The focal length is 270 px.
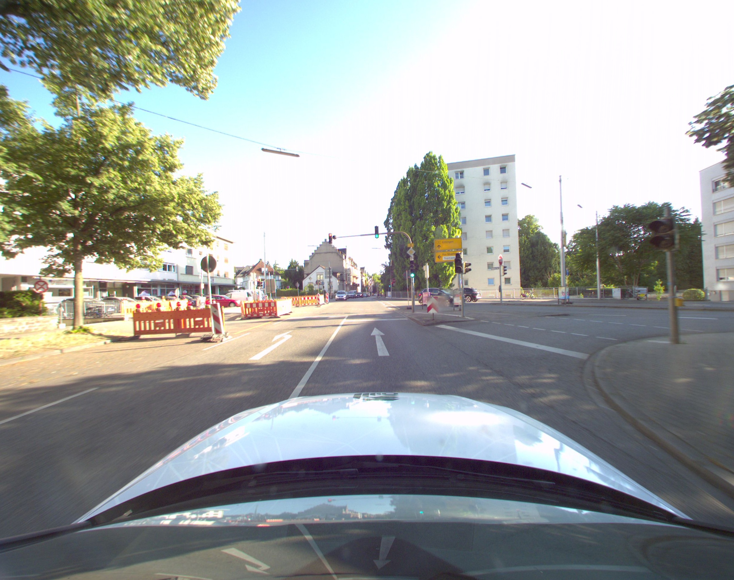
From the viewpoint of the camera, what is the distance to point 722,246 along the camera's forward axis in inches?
1330

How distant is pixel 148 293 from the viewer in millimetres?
36728

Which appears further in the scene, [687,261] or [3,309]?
[687,261]

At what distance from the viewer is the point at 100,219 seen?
34.8 ft

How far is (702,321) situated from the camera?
11.1 metres

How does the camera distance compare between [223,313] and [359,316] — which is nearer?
[223,313]

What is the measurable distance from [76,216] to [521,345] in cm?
1544

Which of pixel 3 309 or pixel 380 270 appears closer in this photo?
pixel 3 309

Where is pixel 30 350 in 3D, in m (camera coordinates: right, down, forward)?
(-10.19, 1.84, 8.19)

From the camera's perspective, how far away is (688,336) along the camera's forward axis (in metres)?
8.05

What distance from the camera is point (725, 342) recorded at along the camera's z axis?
6.56 meters

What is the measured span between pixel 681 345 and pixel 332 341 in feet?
28.6

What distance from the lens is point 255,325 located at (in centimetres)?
1389

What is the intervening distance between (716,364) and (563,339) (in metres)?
3.44

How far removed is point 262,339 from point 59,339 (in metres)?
7.26

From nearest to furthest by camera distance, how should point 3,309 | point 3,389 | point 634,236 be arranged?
point 3,389 → point 3,309 → point 634,236

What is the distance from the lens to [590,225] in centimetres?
3001

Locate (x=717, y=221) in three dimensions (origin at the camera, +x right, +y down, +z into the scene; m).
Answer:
(42.79, -8.25, 34.04)

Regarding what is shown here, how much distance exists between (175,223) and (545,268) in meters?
80.1

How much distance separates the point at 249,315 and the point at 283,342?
1041 centimetres

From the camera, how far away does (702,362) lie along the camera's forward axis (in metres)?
4.90

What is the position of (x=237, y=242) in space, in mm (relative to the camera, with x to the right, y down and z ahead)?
(-28620, -9673, 58298)

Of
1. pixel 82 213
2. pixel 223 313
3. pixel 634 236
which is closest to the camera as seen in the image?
pixel 223 313
